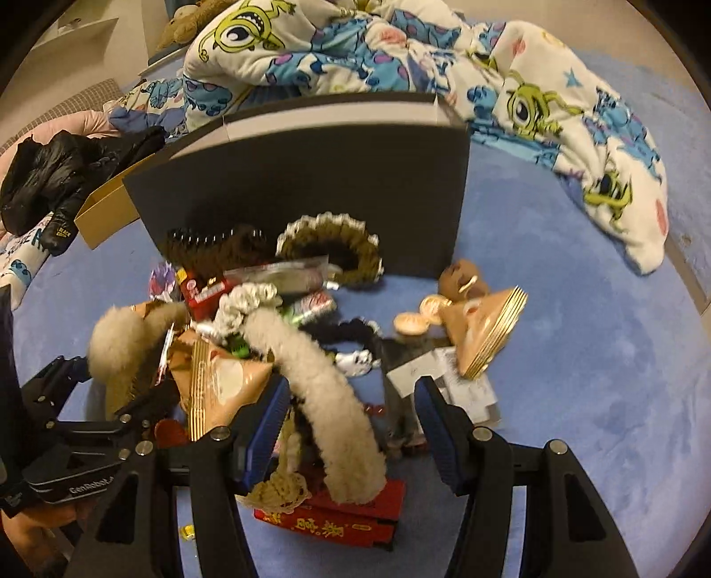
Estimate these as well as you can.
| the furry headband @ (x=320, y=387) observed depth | 128 millimetres |
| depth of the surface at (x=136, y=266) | 283 millimetres |
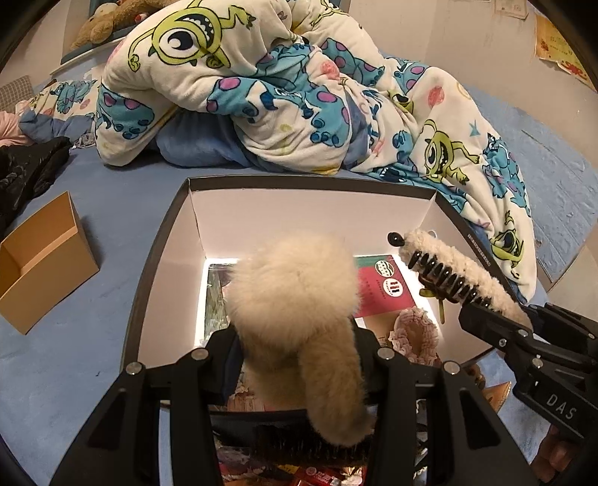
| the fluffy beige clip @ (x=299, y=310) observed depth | 81 millimetres |
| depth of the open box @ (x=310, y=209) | 257 millimetres |
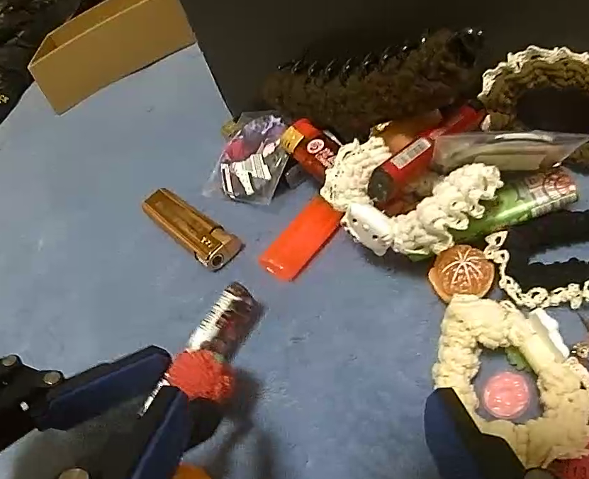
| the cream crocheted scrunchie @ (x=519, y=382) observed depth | 136 millimetres |
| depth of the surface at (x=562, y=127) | 181 millimetres |
